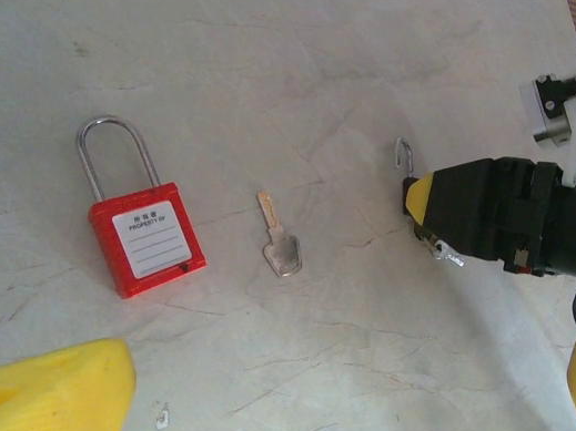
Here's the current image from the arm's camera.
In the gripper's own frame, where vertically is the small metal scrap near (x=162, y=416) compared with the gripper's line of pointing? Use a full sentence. From the hand camera's perspective, the small metal scrap near (x=162, y=416) is offset from the gripper centerline by 0.110 meters down.
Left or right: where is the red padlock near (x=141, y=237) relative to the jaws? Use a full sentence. From the hand's current position, the red padlock near (x=141, y=237) is to the left.
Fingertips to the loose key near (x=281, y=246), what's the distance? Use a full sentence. Measured from the fingertips, the loose key near (x=281, y=246) is 0.174 meters away.
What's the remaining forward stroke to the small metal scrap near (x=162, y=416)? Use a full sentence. The axial distance from the jaws to the small metal scrap near (x=162, y=416) is 0.071 meters.
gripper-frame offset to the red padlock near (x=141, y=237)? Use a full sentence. The hand-frame displacement from the fingertips to the red padlock near (x=141, y=237) is 0.094 meters left, 0.031 meters down and 0.103 meters forward.
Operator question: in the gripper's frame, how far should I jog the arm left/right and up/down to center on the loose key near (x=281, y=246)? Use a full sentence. Aligning the claw with the loose key near (x=281, y=246) in the tool frame takes 0.039 meters left and 0.068 meters down.
